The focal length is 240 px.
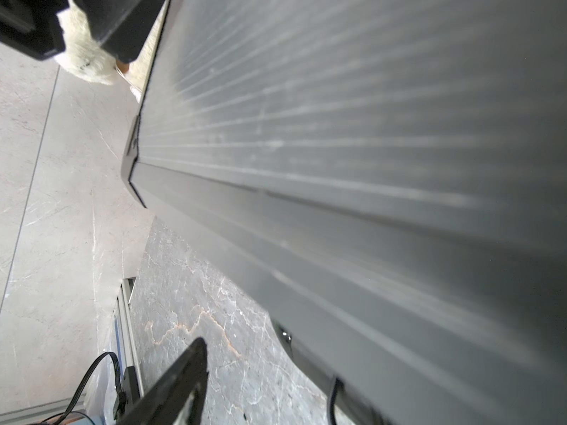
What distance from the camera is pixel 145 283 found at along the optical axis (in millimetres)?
429

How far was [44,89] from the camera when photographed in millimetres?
391

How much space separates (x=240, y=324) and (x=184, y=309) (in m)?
0.121

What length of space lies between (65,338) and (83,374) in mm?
109

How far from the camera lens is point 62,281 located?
0.489 metres

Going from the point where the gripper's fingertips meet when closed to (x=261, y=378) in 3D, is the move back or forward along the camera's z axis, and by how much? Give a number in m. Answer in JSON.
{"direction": "forward", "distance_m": 0.079}

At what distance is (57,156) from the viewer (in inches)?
16.72

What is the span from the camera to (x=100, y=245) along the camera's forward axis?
505mm

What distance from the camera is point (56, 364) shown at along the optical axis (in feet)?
1.734

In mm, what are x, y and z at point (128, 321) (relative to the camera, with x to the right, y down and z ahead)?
(-293, 192, 461)

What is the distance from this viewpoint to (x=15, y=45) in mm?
97

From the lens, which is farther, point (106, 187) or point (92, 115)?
point (106, 187)

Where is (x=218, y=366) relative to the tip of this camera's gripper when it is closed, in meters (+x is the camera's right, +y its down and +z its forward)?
(-0.063, 0.079, 0.122)

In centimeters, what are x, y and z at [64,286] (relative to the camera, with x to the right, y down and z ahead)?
(-43.8, 13.9, 49.2)

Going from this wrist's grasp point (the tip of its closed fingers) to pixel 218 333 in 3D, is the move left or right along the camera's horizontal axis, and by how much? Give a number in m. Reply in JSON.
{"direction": "left", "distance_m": 0.064}

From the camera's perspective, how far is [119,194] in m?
0.493

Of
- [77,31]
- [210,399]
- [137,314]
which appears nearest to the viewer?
[210,399]

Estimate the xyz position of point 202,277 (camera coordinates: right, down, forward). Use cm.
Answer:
(-9.0, 6.8, 27.1)

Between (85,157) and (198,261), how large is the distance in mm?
337

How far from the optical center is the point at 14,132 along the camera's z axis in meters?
0.387

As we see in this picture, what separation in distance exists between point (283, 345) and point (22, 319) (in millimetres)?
595

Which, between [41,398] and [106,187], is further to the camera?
[41,398]

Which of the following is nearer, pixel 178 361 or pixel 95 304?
pixel 178 361

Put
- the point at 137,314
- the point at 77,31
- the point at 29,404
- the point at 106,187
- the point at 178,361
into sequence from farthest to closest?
the point at 29,404, the point at 106,187, the point at 137,314, the point at 77,31, the point at 178,361

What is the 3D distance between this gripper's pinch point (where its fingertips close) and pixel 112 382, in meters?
0.482

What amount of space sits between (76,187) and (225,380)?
45.0cm

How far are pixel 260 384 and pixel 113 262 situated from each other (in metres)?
0.498
